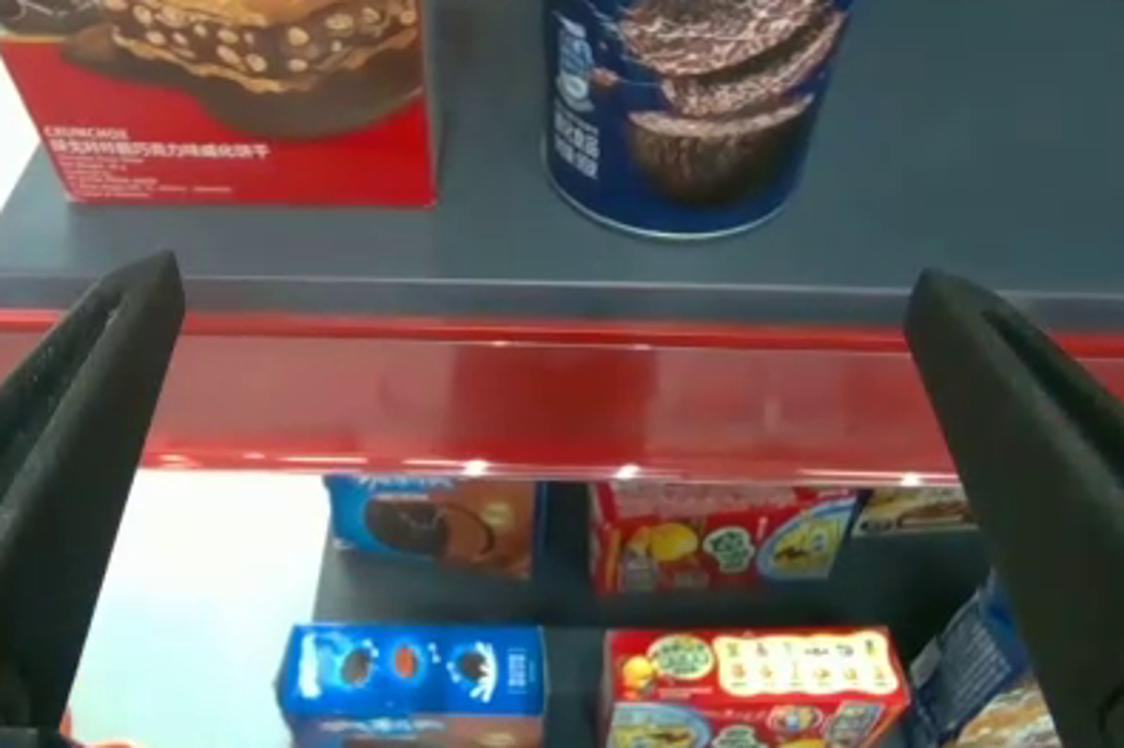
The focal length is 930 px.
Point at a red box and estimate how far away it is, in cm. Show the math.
Pixel: (789, 695)
Opposite edges: (603, 696), (908, 691)
Apparent size = √((908 - 603)² + (696 - 691)²) = 305 px
Actual size ≈ 15.4 cm
Distance = focal length · actual size / apparent size = 930 · 15.4 / 305 = 47.0 cm
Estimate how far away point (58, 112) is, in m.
0.216
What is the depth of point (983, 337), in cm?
11.0
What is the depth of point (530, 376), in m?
0.219
